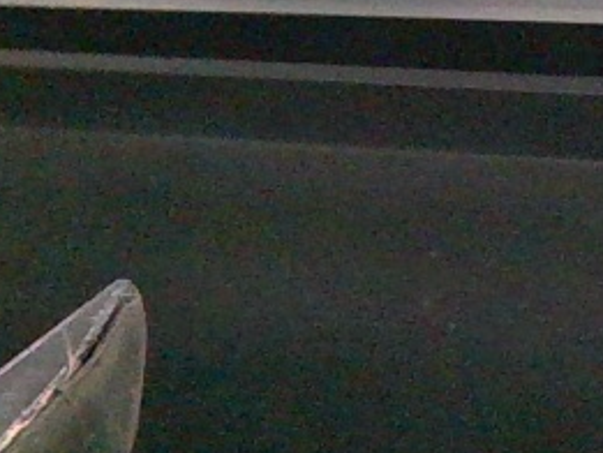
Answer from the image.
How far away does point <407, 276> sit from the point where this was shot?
0.695m.
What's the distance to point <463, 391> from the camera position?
0.609m.
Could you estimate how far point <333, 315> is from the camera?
0.673m.
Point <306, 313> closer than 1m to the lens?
Yes.
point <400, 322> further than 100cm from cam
No.
